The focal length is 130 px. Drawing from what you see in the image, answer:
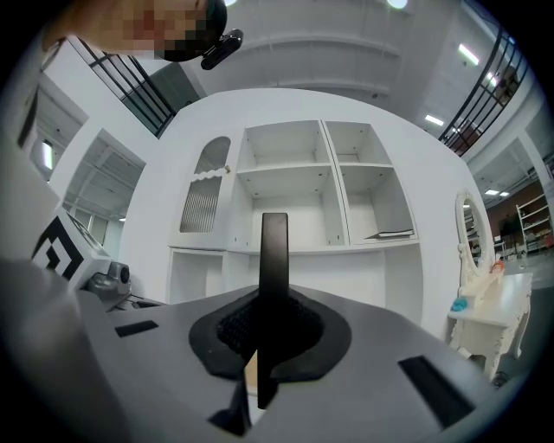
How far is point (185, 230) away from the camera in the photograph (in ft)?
1.53

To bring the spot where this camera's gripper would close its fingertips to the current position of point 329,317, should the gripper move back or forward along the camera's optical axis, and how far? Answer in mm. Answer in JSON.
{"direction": "back", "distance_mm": 56}

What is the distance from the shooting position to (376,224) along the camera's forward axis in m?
0.59

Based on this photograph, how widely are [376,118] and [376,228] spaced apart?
117.3cm

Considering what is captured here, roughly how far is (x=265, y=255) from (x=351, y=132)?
84.8cm

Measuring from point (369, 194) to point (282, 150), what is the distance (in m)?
0.59

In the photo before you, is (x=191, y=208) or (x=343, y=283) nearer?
(x=191, y=208)

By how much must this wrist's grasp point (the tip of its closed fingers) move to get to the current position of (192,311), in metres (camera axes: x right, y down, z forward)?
(-0.036, -0.005, -0.055)

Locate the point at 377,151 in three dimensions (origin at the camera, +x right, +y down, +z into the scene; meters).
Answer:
(0.514, -0.341, 0.521)

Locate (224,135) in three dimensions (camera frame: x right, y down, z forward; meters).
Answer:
(-0.283, -0.458, 0.616)

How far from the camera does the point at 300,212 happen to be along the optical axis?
0.68m

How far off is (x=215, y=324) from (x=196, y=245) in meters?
0.47

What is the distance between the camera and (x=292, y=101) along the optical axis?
1119 millimetres

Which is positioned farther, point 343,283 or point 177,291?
point 343,283

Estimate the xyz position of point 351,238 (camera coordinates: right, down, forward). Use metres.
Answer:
(0.234, 0.061, 0.376)

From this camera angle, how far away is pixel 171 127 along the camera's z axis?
4.802ft

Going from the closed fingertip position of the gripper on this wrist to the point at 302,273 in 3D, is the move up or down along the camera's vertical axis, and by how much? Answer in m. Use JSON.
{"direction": "down", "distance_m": 0.208}

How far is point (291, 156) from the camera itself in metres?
0.81

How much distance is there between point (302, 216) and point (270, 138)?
1.601 ft

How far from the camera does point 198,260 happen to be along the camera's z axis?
59.7 centimetres

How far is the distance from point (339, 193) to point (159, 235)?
1195 millimetres

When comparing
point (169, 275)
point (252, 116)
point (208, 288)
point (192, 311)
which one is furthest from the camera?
point (252, 116)

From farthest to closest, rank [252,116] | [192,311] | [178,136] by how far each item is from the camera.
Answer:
[178,136] > [252,116] > [192,311]

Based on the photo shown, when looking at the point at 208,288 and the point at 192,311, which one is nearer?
the point at 192,311

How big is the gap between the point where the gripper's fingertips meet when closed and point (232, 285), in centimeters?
40.1

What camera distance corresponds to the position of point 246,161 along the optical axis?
64.3cm

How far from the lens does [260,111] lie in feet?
3.67
